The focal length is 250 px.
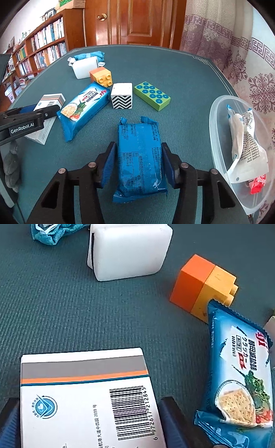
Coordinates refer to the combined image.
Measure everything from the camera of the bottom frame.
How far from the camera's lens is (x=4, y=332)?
0.474 ft

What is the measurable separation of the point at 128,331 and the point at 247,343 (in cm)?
8.1

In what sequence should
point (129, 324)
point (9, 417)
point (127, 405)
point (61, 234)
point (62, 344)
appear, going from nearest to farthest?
point (9, 417) < point (127, 405) < point (62, 344) < point (129, 324) < point (61, 234)

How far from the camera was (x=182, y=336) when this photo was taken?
0.568 feet

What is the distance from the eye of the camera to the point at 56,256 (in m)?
0.203

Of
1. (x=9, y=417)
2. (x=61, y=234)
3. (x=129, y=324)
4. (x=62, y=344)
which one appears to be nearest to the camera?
(x=9, y=417)

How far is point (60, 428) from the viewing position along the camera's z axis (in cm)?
9.6

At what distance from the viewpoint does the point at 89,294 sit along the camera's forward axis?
181 millimetres

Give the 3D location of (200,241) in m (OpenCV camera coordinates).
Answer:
(0.077, -0.110, 0.274)

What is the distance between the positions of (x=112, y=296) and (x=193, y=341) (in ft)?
0.223

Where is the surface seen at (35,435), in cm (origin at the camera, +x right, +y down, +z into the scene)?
(-4.1, 4.2, 9.2)

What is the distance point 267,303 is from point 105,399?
19.8 centimetres

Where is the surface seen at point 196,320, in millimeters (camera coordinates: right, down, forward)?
(46, -12, 187)

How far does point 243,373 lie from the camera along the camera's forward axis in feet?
0.451

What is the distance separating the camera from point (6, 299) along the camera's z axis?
162mm

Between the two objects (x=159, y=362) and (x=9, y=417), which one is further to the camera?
(x=159, y=362)

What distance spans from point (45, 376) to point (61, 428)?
1.03 inches

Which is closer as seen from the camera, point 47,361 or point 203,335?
point 47,361

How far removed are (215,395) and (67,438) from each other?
0.075 meters

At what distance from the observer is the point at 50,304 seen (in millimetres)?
167

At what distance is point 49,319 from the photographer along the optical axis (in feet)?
0.521

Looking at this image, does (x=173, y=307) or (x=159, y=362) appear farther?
(x=173, y=307)

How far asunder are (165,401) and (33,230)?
7.55 inches
